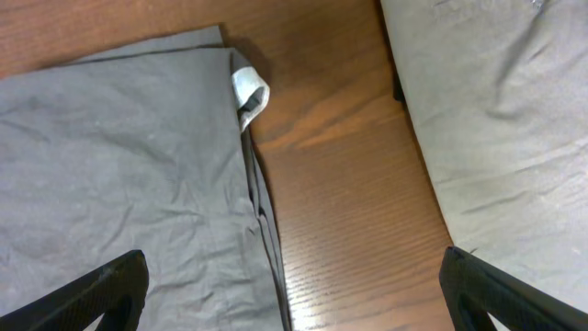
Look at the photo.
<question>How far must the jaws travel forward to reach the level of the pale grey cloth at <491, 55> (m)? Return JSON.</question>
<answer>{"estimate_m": 0.171}</answer>
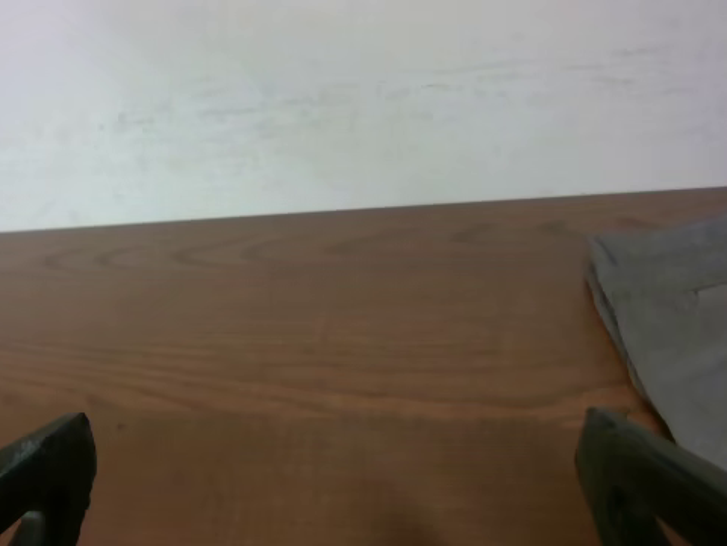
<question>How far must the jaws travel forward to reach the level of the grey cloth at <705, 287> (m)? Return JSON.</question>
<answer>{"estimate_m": 0.246}</answer>
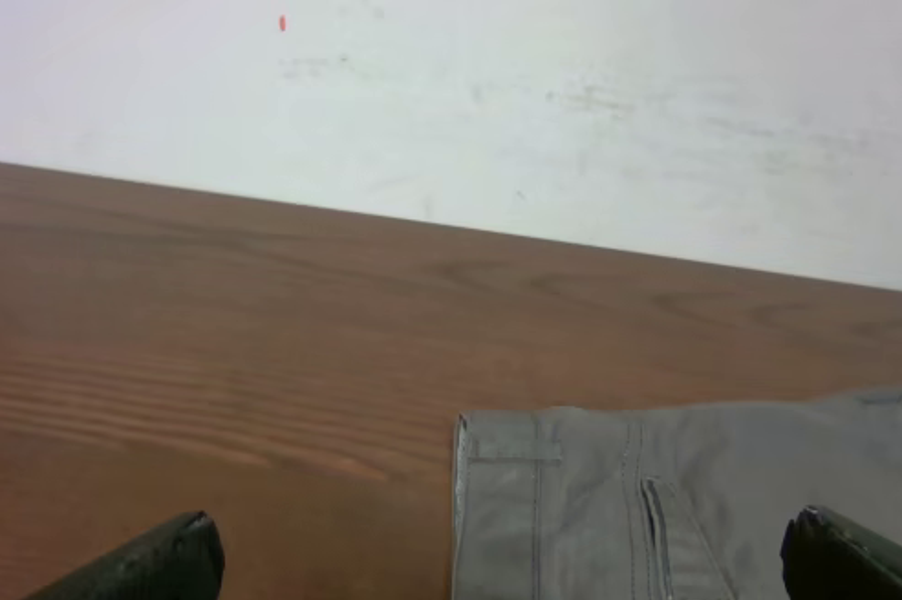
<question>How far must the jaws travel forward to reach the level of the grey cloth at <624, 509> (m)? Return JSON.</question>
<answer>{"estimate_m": 0.178}</answer>
